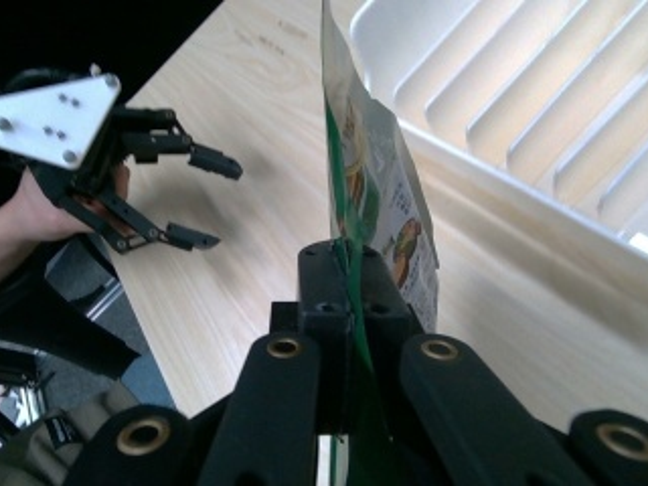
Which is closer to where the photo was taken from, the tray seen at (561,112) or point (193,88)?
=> Looks like the tray seen at (561,112).
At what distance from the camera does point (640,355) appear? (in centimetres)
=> Point (640,355) sits about 21.9 cm away.
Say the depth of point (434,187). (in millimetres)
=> I'd say 300 mm.
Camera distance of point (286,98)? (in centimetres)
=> About 39.9 cm from the camera.
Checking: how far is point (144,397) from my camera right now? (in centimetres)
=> It's roughly 45.4 cm from the lens.
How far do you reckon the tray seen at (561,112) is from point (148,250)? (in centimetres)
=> It comes to 33.9 cm.
